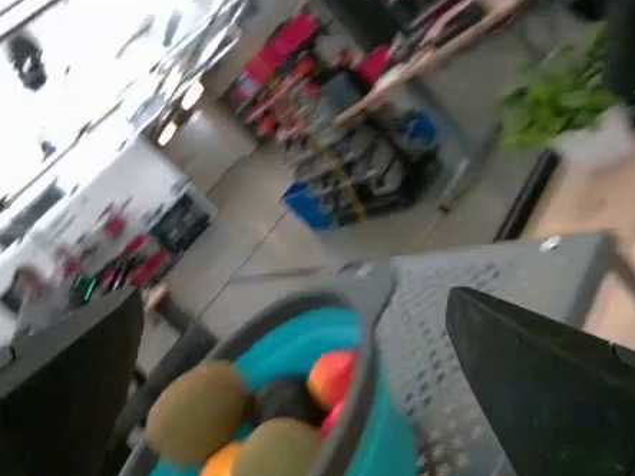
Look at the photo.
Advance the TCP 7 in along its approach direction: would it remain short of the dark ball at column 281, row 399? no
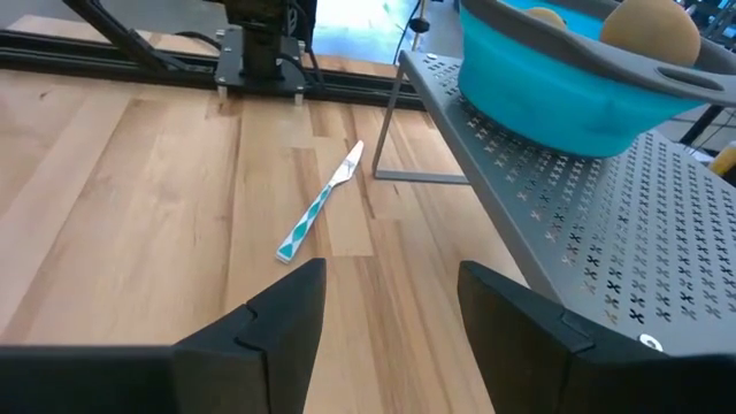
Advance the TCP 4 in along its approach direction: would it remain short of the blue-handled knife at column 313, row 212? yes
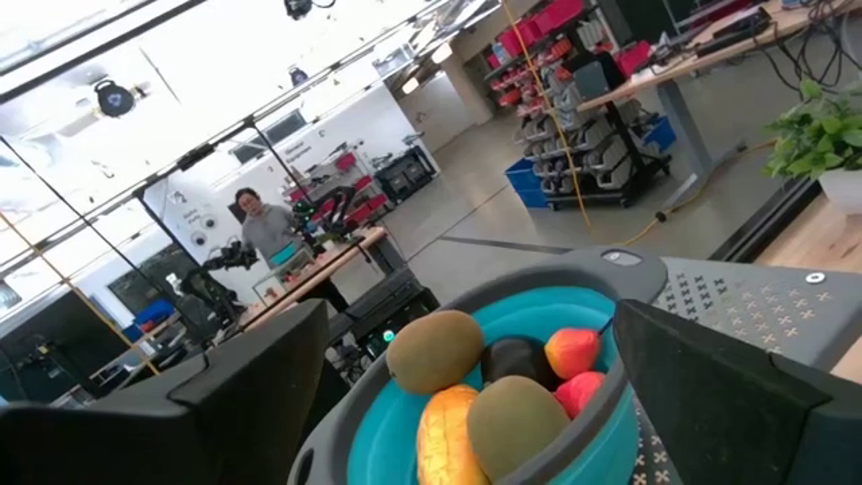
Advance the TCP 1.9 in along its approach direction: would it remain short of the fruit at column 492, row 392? yes
